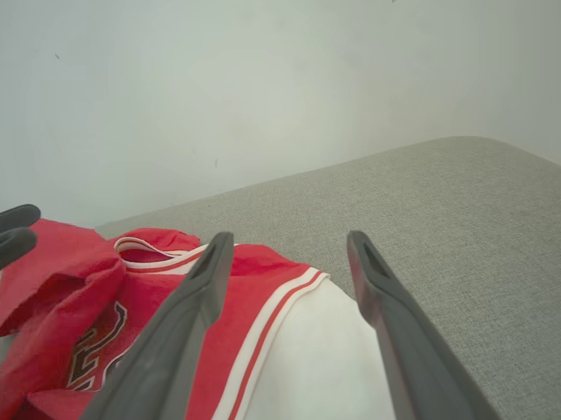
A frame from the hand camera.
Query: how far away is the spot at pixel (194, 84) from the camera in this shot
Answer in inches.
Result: About 20 inches
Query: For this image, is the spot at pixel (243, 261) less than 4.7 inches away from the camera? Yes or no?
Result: No
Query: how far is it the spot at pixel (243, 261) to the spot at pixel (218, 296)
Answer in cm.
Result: About 14 centimetres
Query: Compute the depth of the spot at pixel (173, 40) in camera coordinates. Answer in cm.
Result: About 47 centimetres
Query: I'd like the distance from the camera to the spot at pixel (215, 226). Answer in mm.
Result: About 333 millimetres
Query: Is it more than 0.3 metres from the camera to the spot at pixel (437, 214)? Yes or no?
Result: No
